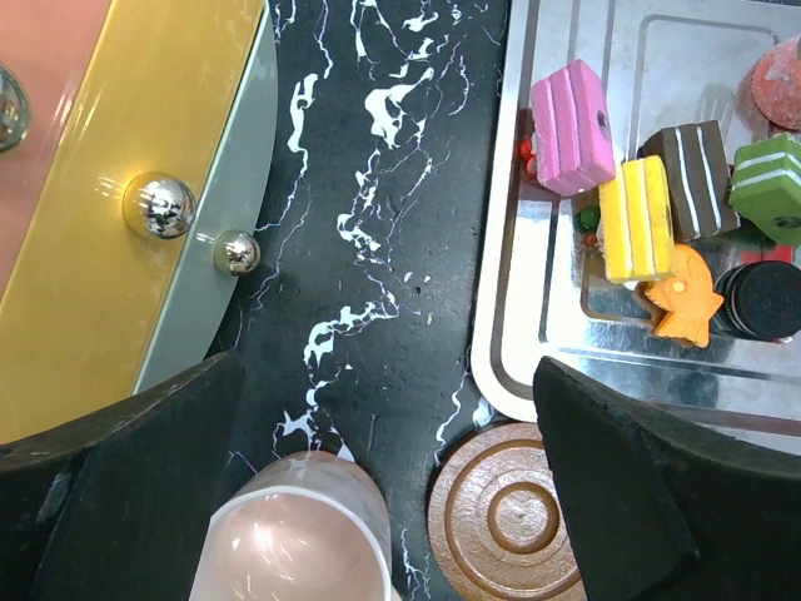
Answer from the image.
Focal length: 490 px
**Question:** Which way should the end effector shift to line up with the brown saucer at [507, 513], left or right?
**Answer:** right

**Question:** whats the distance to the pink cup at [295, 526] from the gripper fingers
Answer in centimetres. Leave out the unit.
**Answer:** 17.7

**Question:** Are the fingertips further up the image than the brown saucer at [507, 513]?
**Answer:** yes

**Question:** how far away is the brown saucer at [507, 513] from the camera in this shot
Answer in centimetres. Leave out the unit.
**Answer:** 27.9

